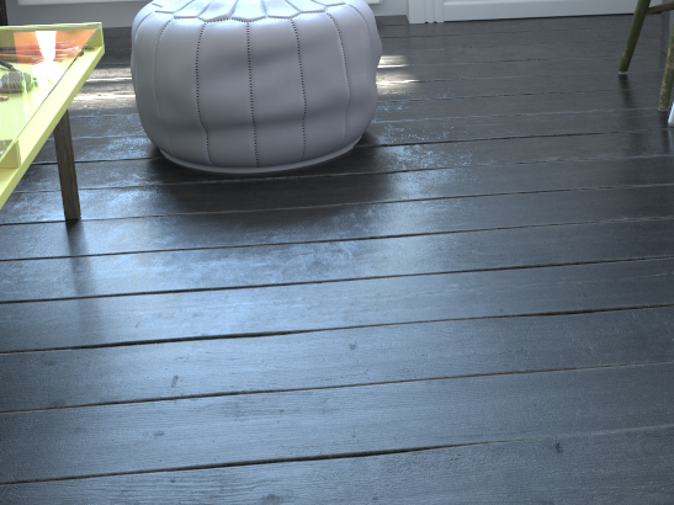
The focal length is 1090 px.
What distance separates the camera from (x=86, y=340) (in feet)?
6.20

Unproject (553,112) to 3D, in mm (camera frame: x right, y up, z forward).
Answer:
(572, 366, 2817)

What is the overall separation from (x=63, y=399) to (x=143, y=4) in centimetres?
240

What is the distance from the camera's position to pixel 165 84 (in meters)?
2.45

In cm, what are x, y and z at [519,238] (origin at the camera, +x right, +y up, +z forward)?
(36, 3, 214)

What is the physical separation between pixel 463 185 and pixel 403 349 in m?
0.69

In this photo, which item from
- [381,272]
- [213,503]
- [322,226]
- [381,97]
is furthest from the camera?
[381,97]

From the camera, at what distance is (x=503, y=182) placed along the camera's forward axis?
240 cm

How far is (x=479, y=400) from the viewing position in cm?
165

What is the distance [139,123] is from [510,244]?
3.93ft

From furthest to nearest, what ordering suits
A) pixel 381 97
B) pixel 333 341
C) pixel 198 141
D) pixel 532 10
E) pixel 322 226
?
pixel 532 10, pixel 381 97, pixel 198 141, pixel 322 226, pixel 333 341

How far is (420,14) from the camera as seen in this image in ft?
12.3

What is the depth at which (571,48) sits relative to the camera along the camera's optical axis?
3383 mm

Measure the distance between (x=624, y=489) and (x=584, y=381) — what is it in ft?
0.85

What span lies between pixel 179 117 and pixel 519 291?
94 cm

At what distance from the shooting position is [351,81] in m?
2.49

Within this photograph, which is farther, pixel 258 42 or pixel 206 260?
pixel 258 42

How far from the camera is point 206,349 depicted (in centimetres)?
184

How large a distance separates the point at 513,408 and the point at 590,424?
4.6 inches

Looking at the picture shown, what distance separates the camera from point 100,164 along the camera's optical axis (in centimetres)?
263

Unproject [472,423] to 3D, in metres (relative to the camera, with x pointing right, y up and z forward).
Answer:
(0.20, -0.24, 1.60)

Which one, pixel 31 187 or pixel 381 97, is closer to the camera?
pixel 31 187

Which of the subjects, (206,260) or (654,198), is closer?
(206,260)
